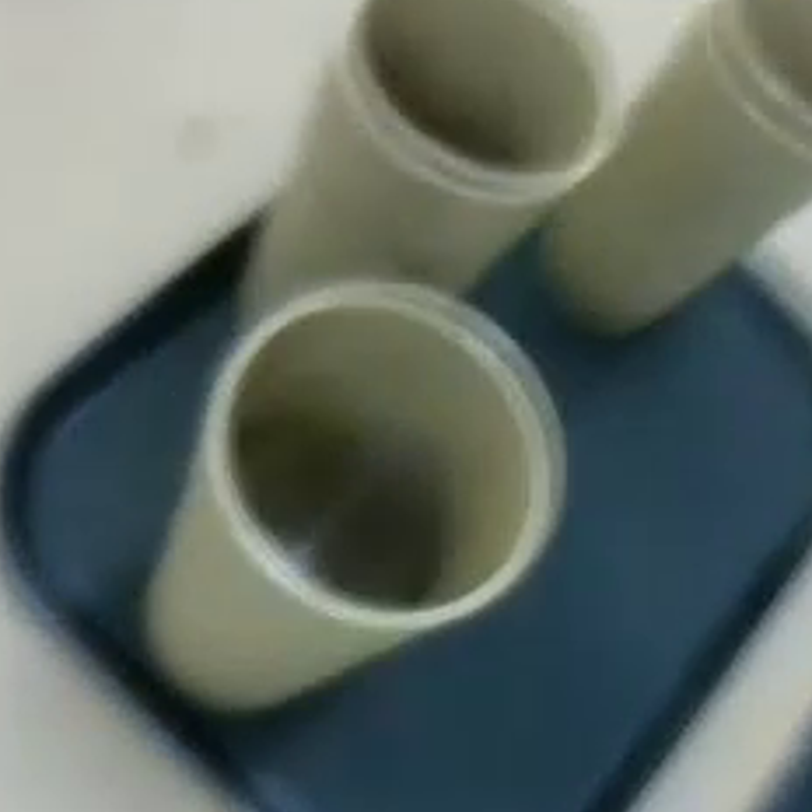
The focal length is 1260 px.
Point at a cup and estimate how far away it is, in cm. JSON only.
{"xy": [376, 488], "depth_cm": 40.0}
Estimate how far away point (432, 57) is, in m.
0.38
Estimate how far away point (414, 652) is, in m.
0.47
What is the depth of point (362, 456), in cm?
38.6
